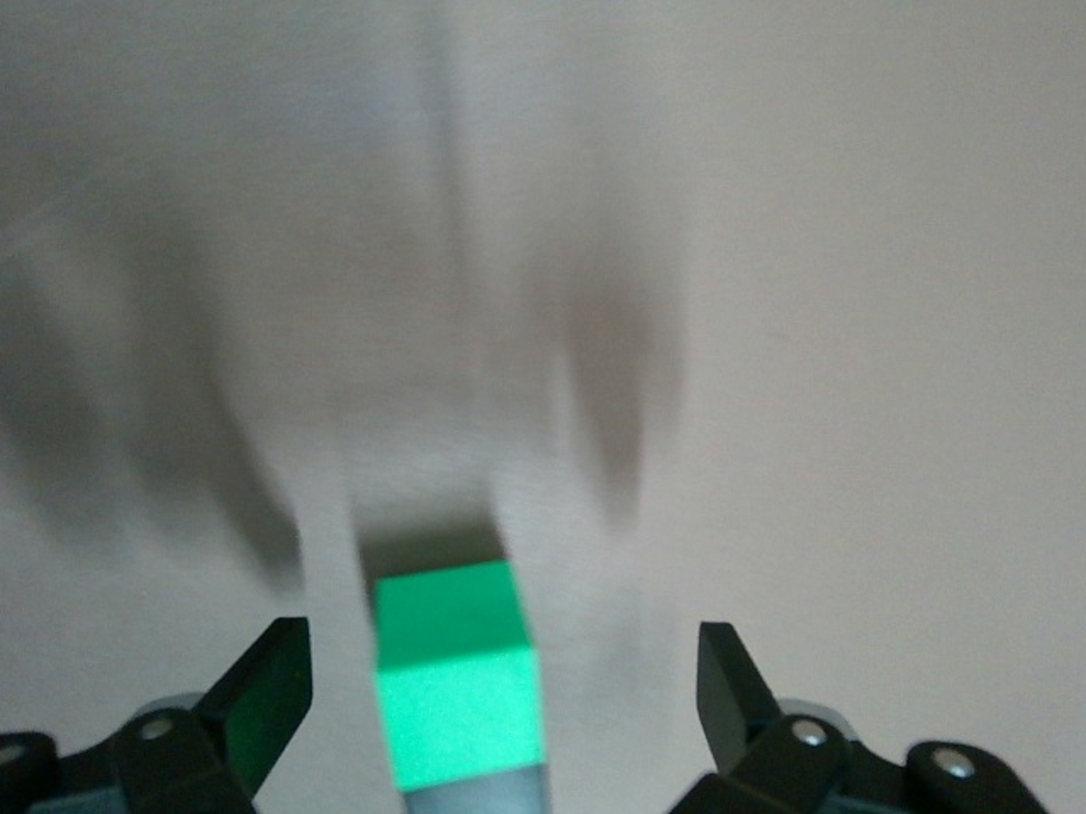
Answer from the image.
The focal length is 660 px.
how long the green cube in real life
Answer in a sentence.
A ruler laid along the green cube would read about 0.046 m.

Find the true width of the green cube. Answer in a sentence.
To grasp the green cube, the gripper must open about 0.032 m.

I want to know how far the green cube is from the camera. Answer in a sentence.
The green cube appears at a camera distance of 0.131 m.

